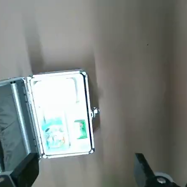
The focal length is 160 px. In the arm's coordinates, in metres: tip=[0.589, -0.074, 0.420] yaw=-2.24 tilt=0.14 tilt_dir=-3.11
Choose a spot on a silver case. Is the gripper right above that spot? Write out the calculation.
Silver case: pixel (61, 113)
Where the gripper would land: (85, 95)
Error right in the image ≈ -0.073 m
Error up in the image ≈ -0.058 m
Image right, in the arm's axes = (cos(yaw), sin(yaw)) = (cos(-2.24), sin(-2.24)) = (-0.620, -0.784)
Image up, in the arm's axes = (-sin(yaw), cos(yaw)) = (0.784, -0.620)
Move = error right × image right + error up × image up = -0.073 × (-0.620, -0.784) + (-0.058) × (0.784, -0.620) = (0.000, 0.093) m
New position = tip + move = (0.589, -0.074) + (0.000, 0.093) = (0.589, 0.019) m
Distance to move = √(0.000² + 0.093²) = 0.093 m
Lined up (within 0.02 m)? 0.093 ≥ 0.02, so no
